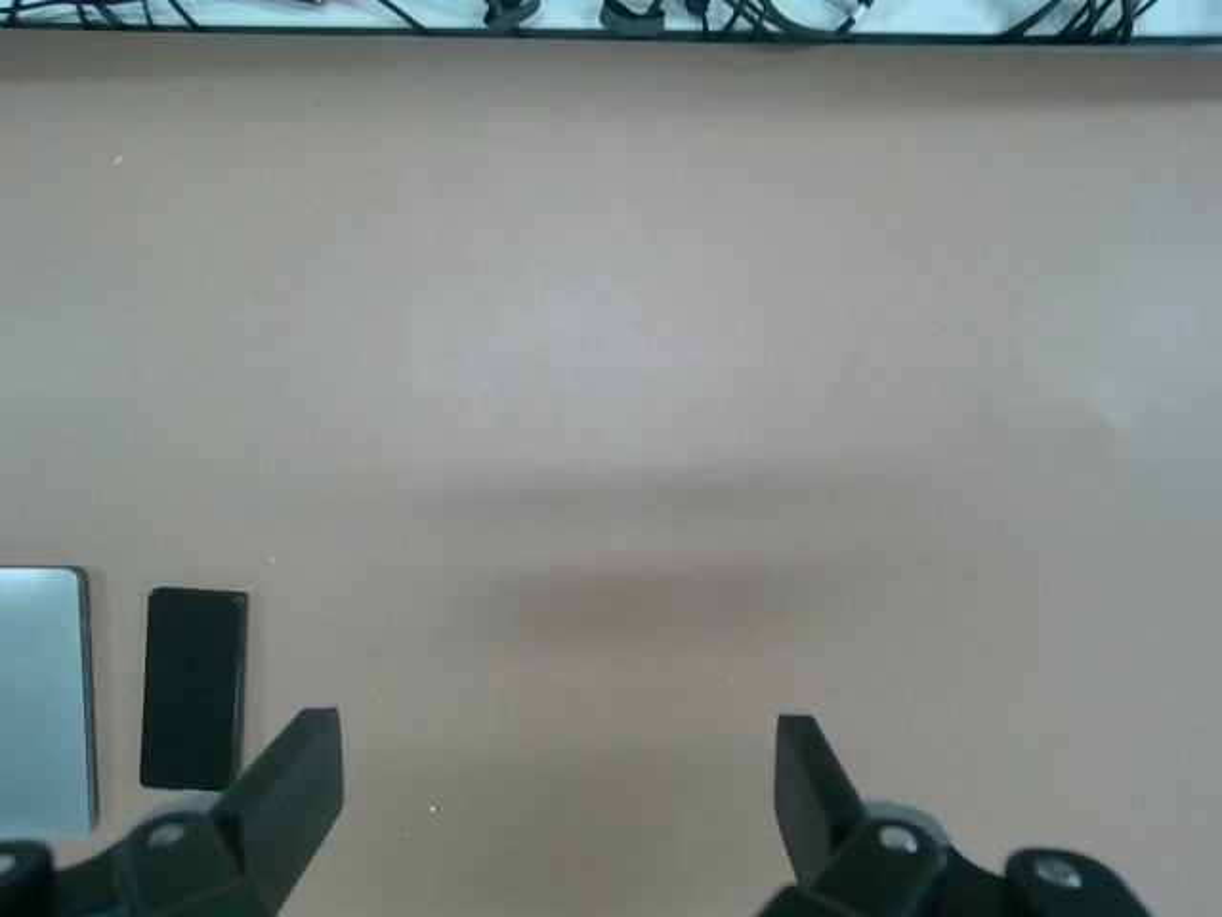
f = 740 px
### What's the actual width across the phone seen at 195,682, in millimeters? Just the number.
74

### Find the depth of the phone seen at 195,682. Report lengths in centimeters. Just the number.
56.3

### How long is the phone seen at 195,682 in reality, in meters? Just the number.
0.157

